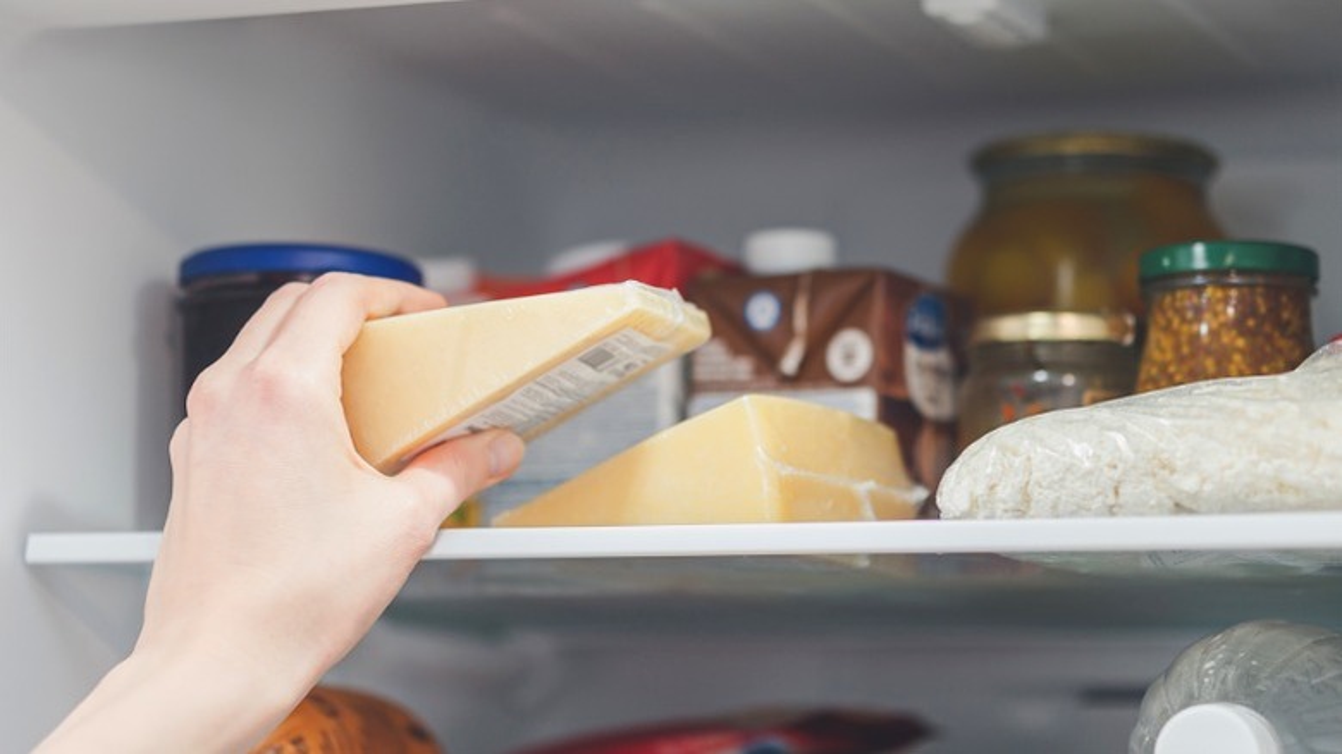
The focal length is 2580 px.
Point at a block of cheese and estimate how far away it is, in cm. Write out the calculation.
Pixel: (738, 474)
Edges: (494, 519), (897, 457)
Span in pixels = √((897 − 494)² + (519 − 457)²) = 408 px
Actual span ≈ 14.2 cm
Depth = focal length × actual span / span in pixels = 2580 × 14.2 / 408 = 89.8 cm
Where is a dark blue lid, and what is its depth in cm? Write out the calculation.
Pixel: (295, 262)
Edges: (183, 260), (418, 267)
Span in pixels = √((418 − 183)² + (267 − 260)²) = 235 px
Actual span ≈ 8.8 cm
Depth = focal length × actual span / span in pixels = 2580 × 8.8 / 235 = 96.6 cm
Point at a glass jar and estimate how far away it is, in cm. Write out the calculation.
Pixel: (1076, 221)
Edges: (948, 269), (1213, 166)
Span in pixels = √((1213 − 948)² + (269 − 166)²) = 284 px
Actual span ≈ 11.6 cm
Depth = focal length × actual span / span in pixels = 2580 × 11.6 / 284 = 105.4 cm
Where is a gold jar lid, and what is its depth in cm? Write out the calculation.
Pixel: (1093, 154)
Edges: (974, 154), (1215, 155)
Span in pixels = √((1215 − 974)² + (155 − 154)²) = 241 px
Actual span ≈ 9.8 cm
Depth = focal length × actual span / span in pixels = 2580 × 9.8 / 241 = 104.9 cm
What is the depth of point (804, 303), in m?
1.016
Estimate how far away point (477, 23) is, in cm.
106.5
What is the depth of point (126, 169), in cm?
98.9
